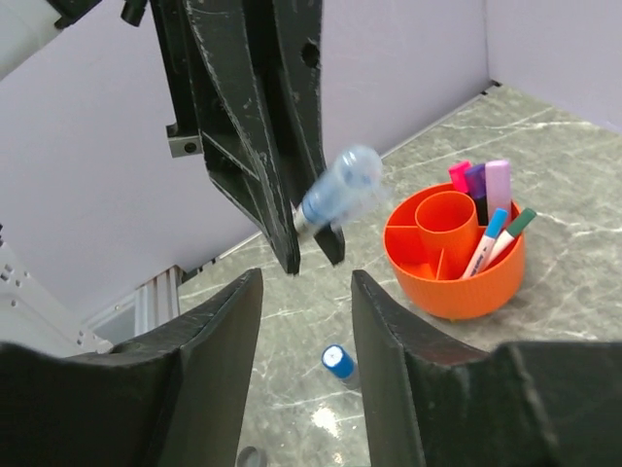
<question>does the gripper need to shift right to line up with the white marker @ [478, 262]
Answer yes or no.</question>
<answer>yes</answer>
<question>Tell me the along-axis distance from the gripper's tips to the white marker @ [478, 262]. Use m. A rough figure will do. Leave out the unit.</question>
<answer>0.15</answer>
